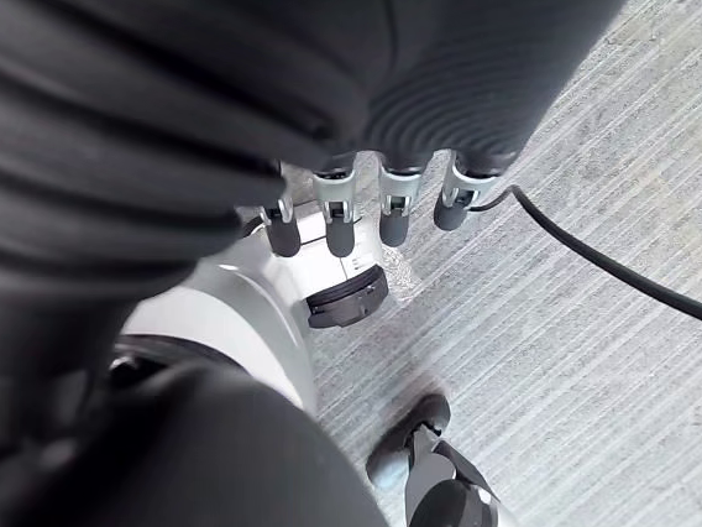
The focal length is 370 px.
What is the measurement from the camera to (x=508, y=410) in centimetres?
71.9

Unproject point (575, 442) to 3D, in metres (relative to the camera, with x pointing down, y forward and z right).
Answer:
(0.354, 0.741, 0.443)

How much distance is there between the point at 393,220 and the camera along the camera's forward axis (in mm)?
181

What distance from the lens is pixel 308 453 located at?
3.50 inches

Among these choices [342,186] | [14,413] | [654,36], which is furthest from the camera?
[654,36]

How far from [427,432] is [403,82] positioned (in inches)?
26.67

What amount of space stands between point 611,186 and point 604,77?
0.579ft

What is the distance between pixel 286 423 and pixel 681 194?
0.839 m

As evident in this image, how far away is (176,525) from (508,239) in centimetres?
67.3

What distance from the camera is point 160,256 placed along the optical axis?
0.207ft

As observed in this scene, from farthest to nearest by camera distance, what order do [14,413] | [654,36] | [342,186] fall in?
[654,36] → [342,186] → [14,413]

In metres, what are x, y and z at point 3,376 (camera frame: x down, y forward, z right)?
(0.021, 0.066, -0.064)

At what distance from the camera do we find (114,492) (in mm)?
69

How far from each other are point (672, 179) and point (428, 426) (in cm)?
60.4

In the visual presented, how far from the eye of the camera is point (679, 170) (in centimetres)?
65.7

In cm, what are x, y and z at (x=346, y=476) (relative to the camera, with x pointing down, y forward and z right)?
(5.3, 9.2, -0.1)

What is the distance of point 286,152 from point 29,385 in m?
0.066

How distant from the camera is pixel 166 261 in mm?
64

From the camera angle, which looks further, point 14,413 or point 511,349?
point 511,349

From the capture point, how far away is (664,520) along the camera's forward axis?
0.792 metres

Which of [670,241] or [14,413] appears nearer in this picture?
[14,413]

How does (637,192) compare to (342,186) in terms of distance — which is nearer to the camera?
(342,186)

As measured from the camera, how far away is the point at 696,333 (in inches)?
28.14
